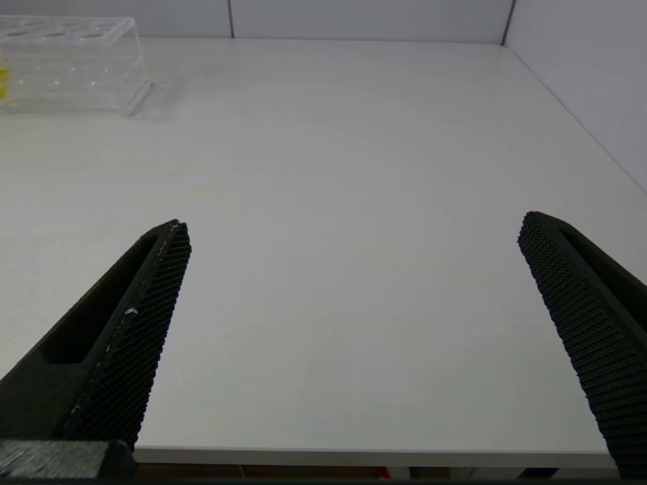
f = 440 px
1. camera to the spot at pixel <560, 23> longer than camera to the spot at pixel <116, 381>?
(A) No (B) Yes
(B)
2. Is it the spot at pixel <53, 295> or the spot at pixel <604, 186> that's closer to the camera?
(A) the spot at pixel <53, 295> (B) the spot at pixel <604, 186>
(A)
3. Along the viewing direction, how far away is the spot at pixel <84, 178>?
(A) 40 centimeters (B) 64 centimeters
(A)
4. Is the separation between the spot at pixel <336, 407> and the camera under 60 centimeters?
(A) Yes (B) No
(A)
